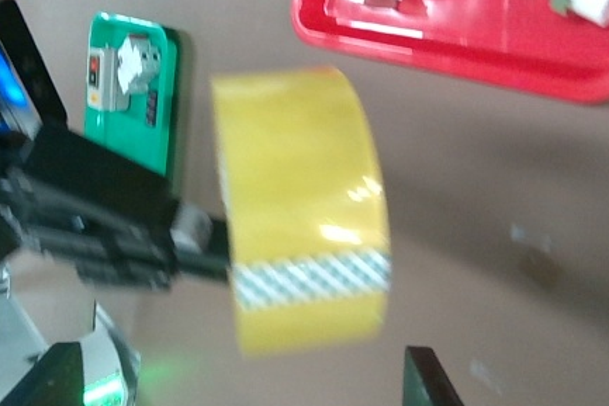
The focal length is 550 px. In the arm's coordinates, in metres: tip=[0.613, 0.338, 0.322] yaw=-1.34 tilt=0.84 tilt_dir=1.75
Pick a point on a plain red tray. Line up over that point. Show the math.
Plain red tray: at (470, 27)
Going straight down, the gripper lands at: (353, 316)
Gap right in the image ≈ -0.107 m (measured in the arm's xy plane; from this camera angle, the point appears right of the landing spot)
Gap up in the image ≈ 0.144 m
Image right, in the arm's axes = (cos(yaw), sin(yaw)) = (cos(-1.34), sin(-1.34)) = (0.229, -0.973)
Image up, in the arm's axes = (-sin(yaw), cos(yaw)) = (0.973, 0.229)
Move = gap right × image right + gap up × image up = -0.107 × (0.229, -0.973) + 0.144 × (0.973, 0.229) = (0.116, 0.137) m
Goal = tip + move = (0.613, 0.338) + (0.116, 0.137) = (0.729, 0.475) m
Distance to move = √(0.116² + 0.137²) = 0.180 m
Lined up to begin with (within 0.02 m)? 0.180 ≥ 0.02, so no
